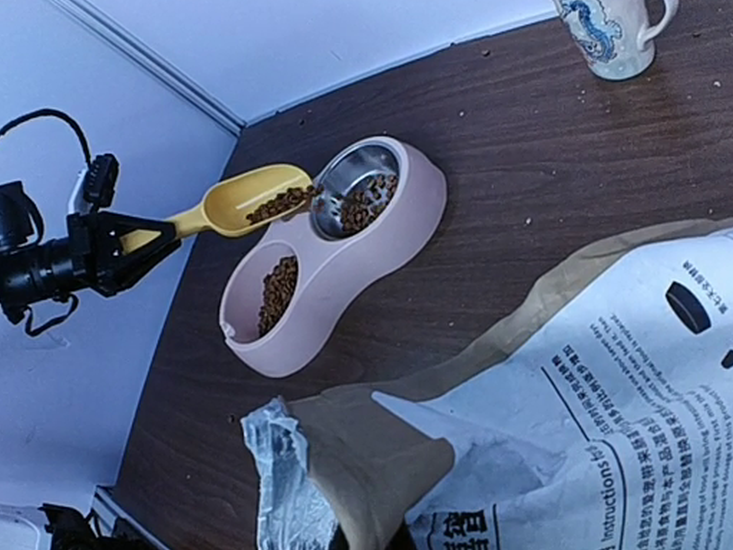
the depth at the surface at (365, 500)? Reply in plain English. It's 8.1 cm away.
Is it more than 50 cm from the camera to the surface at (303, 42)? Yes.
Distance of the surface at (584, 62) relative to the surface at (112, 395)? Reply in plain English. About 82.4 cm apart.
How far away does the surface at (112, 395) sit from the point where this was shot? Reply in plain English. The camera is 71.9 cm from the surface at (112, 395).
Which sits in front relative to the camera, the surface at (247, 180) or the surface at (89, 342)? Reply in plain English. The surface at (247, 180) is in front.
